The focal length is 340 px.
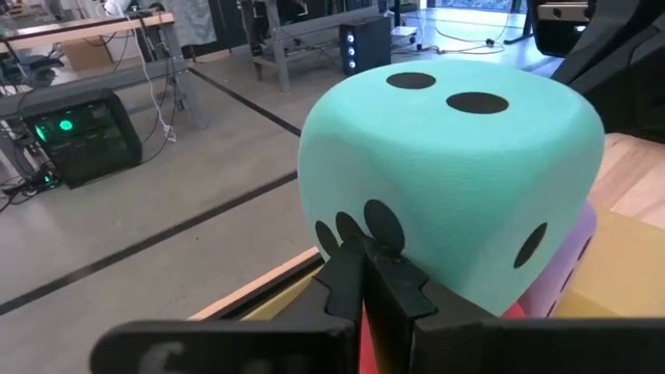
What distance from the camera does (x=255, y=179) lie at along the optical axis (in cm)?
204.4

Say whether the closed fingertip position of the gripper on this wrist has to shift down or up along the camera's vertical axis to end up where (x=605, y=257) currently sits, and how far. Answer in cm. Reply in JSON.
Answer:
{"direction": "down", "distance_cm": 3.3}

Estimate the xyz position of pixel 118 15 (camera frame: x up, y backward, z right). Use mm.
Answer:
(1157, -2197, -1423)

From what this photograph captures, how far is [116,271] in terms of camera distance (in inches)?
59.07

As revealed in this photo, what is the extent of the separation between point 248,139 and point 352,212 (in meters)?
2.506

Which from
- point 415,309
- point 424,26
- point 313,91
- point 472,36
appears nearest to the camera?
point 415,309

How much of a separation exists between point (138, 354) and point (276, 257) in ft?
4.889

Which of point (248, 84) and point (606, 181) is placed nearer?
point (606, 181)

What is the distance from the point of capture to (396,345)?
0.071 metres

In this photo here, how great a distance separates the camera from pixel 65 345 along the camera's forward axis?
121.2 centimetres

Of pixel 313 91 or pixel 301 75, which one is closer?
pixel 313 91

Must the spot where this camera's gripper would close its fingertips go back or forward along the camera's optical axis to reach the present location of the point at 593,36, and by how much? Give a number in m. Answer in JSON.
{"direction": "forward", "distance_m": 0.024}

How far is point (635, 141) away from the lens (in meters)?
0.387

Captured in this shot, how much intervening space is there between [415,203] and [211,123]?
3.008 meters

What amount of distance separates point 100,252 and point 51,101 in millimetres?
1118

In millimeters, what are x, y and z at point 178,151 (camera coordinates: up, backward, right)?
(289, -2464, -1149)

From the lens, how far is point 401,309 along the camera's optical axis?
0.065 metres

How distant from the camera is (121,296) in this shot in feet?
4.520

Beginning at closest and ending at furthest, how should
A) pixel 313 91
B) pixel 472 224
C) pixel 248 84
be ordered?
pixel 472 224
pixel 313 91
pixel 248 84

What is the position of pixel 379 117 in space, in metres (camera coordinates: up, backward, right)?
(0.022, -0.101, 0.013)

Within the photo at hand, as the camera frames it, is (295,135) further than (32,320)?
Yes

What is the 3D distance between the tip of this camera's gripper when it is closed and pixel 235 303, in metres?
0.161

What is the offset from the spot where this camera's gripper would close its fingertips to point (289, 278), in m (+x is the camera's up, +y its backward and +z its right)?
(-0.047, -0.141, -0.044)

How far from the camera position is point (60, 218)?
74.45 inches

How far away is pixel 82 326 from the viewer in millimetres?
1274

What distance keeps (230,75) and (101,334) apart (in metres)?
3.370

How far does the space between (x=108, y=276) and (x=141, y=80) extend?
5.116ft
